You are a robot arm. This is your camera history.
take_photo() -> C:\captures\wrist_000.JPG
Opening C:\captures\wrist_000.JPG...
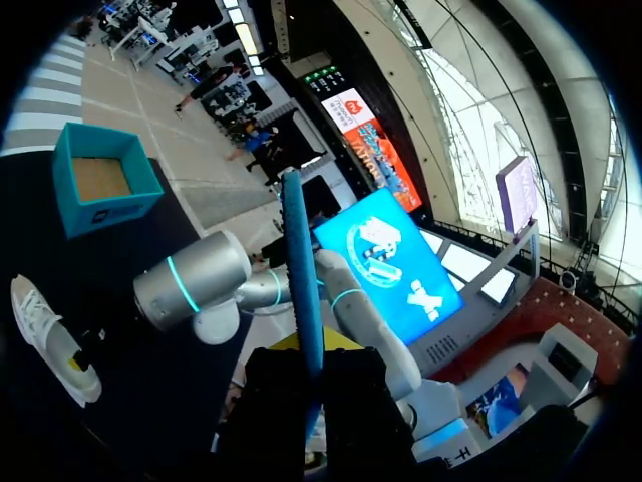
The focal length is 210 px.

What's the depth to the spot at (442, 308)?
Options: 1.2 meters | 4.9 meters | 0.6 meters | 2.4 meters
1.2 meters
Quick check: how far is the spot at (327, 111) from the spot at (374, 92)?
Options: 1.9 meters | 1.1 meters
1.9 meters
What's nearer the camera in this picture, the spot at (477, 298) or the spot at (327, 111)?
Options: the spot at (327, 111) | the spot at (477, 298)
the spot at (477, 298)
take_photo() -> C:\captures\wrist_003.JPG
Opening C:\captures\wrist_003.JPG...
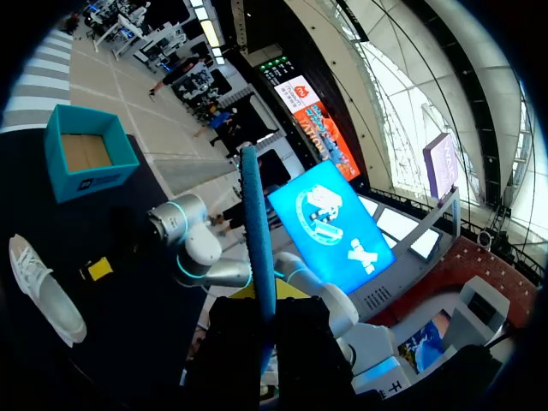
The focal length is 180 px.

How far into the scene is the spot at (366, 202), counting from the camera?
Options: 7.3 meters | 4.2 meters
4.2 meters
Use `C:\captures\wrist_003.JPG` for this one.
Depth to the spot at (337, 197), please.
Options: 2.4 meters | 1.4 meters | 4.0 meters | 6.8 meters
1.4 meters
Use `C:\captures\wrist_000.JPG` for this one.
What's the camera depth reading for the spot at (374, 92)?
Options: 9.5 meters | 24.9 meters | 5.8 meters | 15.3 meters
5.8 meters
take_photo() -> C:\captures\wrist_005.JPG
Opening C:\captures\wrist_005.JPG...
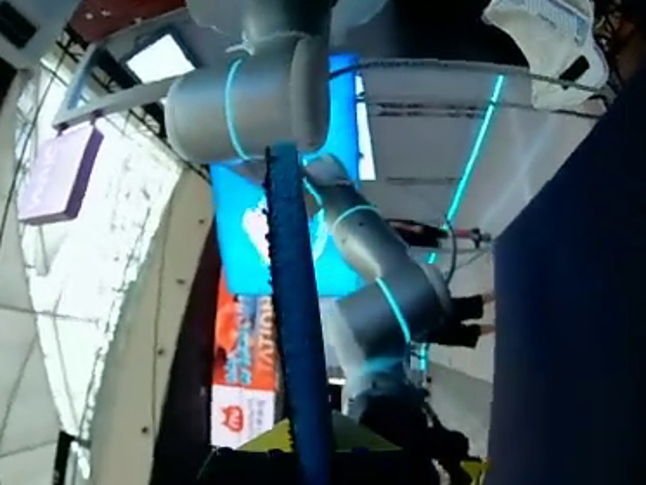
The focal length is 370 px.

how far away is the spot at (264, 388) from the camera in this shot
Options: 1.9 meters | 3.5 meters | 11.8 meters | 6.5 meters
6.5 meters
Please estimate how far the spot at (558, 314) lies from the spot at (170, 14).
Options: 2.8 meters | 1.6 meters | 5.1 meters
2.8 meters
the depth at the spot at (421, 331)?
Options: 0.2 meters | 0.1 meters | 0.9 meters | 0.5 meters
0.5 meters
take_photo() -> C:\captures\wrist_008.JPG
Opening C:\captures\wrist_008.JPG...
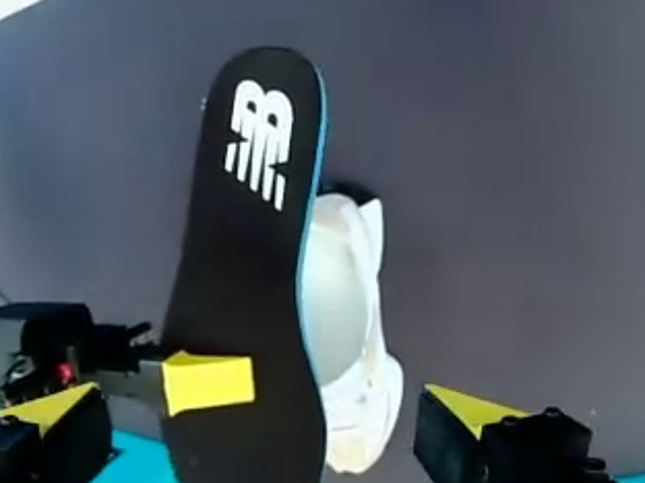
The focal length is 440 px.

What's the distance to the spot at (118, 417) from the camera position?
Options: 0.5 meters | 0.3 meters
0.5 meters
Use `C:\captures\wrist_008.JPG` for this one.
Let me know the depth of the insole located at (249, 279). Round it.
0.2 meters
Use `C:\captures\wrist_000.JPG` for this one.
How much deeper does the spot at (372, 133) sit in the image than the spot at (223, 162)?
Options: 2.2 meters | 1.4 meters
2.2 meters
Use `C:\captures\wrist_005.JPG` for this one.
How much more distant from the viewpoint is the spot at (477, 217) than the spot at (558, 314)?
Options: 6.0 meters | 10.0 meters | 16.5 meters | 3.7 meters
3.7 meters
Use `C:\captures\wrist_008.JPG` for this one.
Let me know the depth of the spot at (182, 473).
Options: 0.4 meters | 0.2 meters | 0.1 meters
0.2 meters
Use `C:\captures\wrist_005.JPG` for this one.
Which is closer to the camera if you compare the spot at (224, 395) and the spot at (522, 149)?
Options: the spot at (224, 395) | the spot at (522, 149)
the spot at (522, 149)
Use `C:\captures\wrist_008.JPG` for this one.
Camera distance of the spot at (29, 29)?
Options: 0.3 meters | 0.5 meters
0.5 meters
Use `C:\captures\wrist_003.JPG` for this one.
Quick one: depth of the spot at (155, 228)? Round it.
0.3 meters
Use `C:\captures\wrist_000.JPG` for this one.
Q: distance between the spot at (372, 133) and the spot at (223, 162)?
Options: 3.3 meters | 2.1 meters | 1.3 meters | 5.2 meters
5.2 meters
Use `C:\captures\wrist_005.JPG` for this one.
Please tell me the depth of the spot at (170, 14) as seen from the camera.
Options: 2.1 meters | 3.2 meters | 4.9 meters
2.1 meters
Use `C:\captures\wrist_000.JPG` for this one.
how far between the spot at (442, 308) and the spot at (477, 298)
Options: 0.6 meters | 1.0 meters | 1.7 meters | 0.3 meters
1.7 meters
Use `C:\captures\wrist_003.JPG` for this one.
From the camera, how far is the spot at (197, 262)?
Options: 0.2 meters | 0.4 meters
0.4 meters
